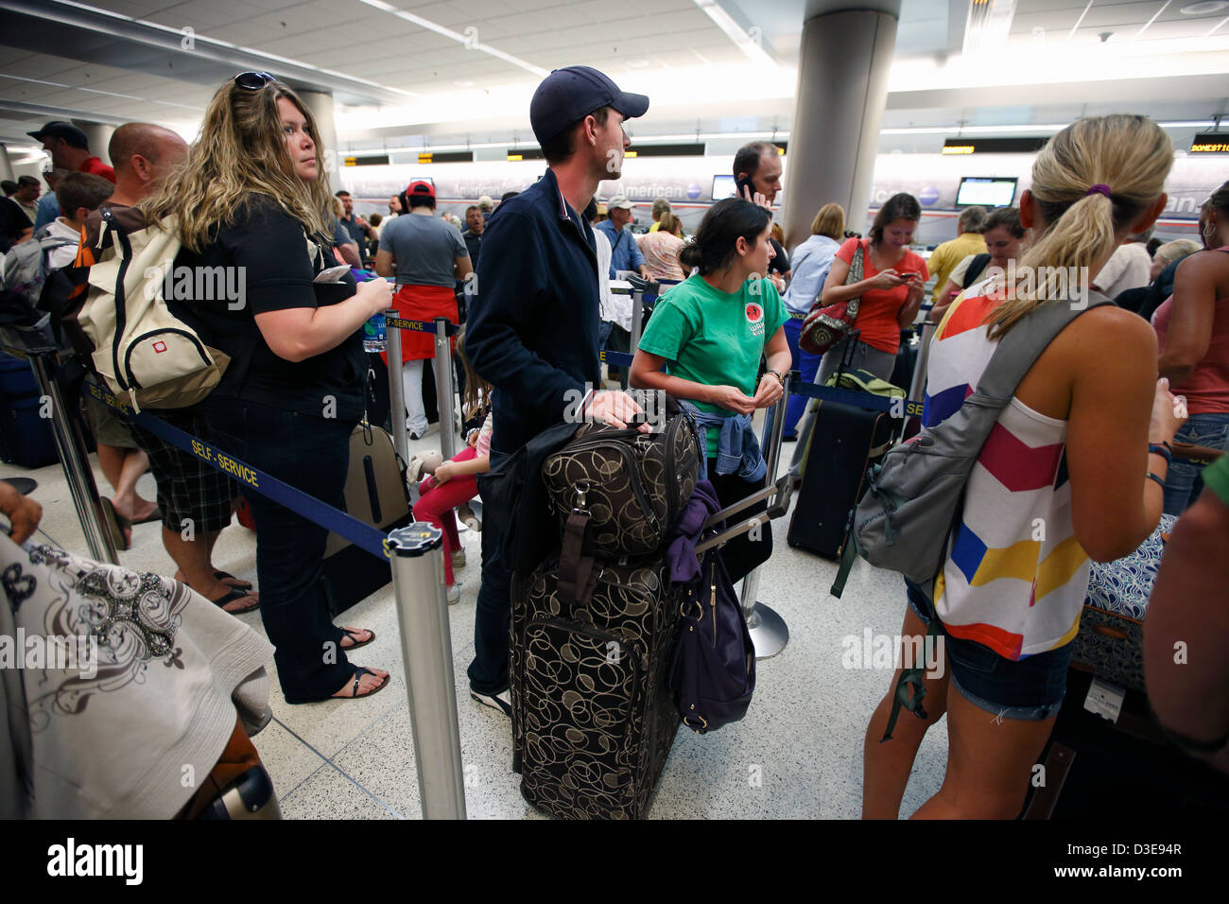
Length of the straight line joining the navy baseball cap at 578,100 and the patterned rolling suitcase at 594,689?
My estimate is 123.0cm.
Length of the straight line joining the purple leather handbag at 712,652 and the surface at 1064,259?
My estimate is 95.3cm.
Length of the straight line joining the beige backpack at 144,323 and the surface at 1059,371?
My estimate is 179.2cm.
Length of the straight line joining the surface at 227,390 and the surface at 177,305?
My estimate is 20.9cm.
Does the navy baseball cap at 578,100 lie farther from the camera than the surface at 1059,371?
yes
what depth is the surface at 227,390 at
Roughly 155.2cm.
